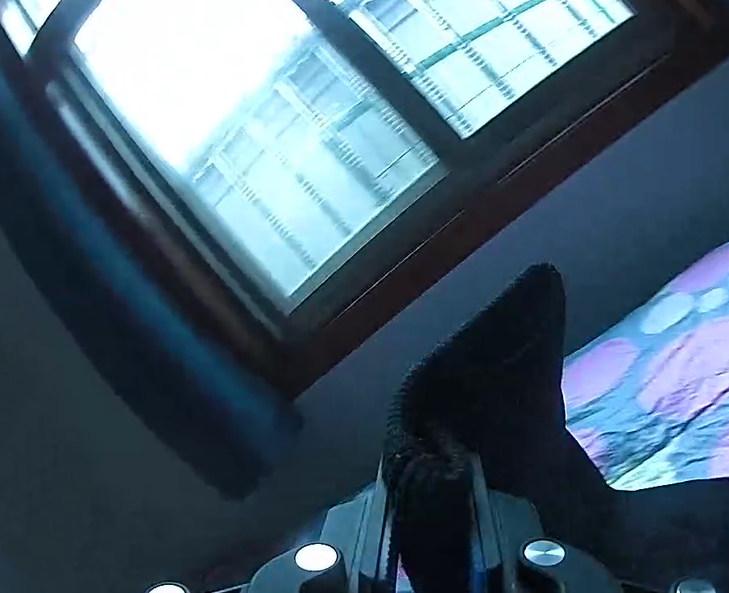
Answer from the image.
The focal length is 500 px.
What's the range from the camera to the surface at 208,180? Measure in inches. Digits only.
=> 43.0
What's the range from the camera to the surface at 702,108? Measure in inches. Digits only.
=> 27.2
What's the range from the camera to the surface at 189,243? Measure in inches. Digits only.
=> 42.6
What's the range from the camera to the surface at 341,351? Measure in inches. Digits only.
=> 38.5
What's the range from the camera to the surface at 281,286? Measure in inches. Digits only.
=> 44.1
